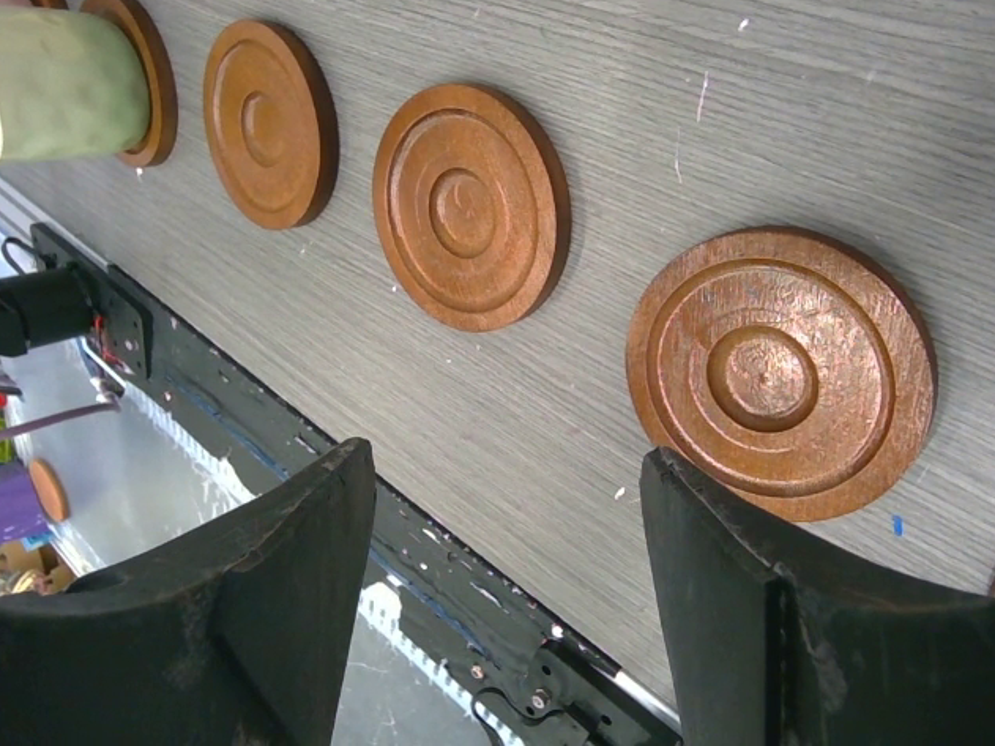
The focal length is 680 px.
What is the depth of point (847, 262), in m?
0.215
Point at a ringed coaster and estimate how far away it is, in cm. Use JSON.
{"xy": [270, 122], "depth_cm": 37.1}
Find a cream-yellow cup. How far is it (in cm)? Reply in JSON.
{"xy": [38, 68], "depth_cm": 38.1}
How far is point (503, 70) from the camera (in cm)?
28.0
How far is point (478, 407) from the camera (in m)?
0.355
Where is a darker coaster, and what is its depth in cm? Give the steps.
Location: (470, 193)
Edges: (471, 87), (471, 330)
Span in pixels = 330 - 87 = 243 px
Physical span ≈ 10.6 cm
Depth = focal length × physical span / span in pixels = 680 × 10.6 / 243 = 29.7 cm
